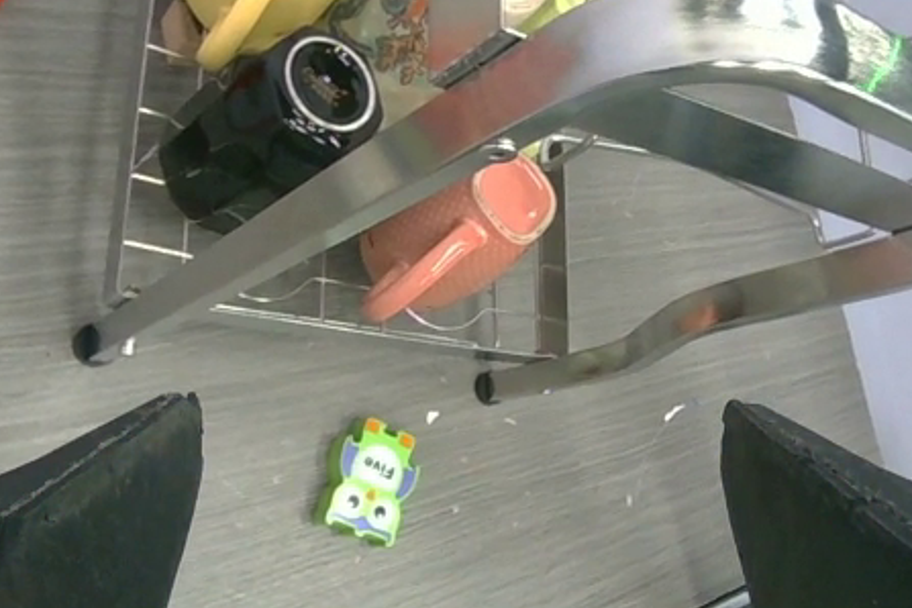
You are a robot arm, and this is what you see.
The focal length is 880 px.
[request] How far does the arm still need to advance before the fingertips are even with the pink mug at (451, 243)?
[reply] 23.7cm
